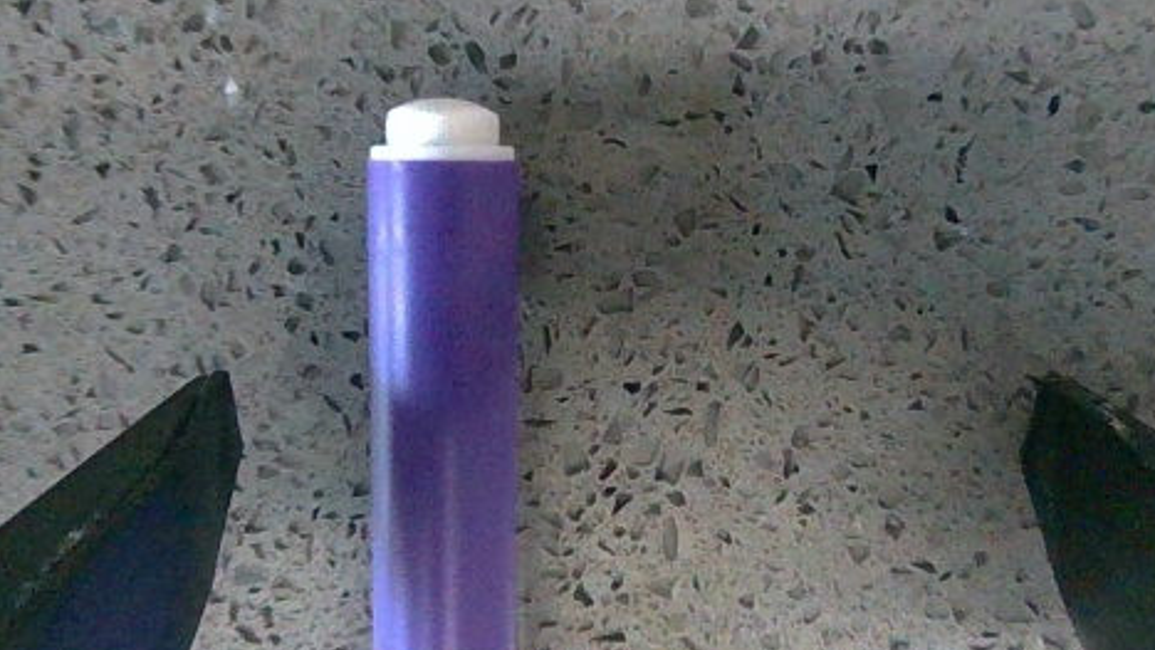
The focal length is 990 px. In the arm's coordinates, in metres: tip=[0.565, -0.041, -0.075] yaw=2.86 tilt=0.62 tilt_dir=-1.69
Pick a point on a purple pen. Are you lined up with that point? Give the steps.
Purple pen: pixel (441, 174)
Going straight down, the gripper lands at: (618, 408)
Offset right in the picture ≈ -0.017 m
Offset up in the picture ≈ 0.023 m
Picture right, in the arm's axes = (cos(yaw), sin(yaw)) = (cos(2.86), sin(2.86)) = (-0.961, 0.278)
Picture up, in the arm's axes = (-sin(yaw), cos(yaw)) = (-0.278, -0.961)
Move = offset right * picture right + offset up * picture up = -0.017 * (-0.961, 0.278) + 0.023 * (-0.278, -0.961) = (0.010, -0.027) m
Target = tip + move = (0.565, -0.041) + (0.010, -0.027) = (0.575, -0.068) m
Length of the move = sqrt(0.010^2 + (-0.027)^2) = 0.029 m
Lined up (within 0.02 m)? 0.029 >= 0.02, so no
